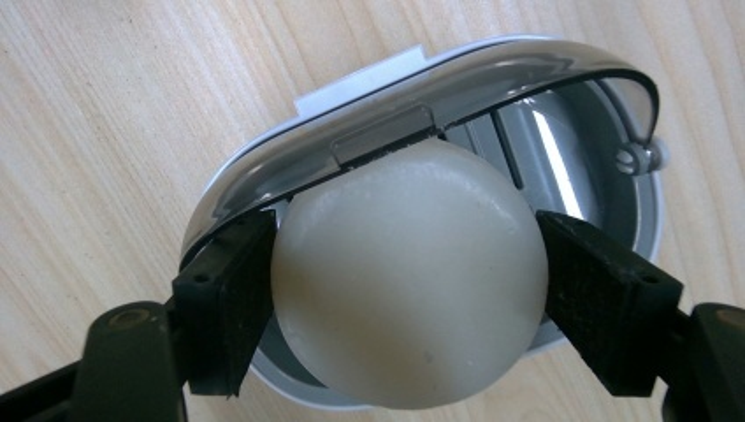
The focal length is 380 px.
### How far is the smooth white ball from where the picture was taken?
76mm

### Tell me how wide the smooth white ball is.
58mm

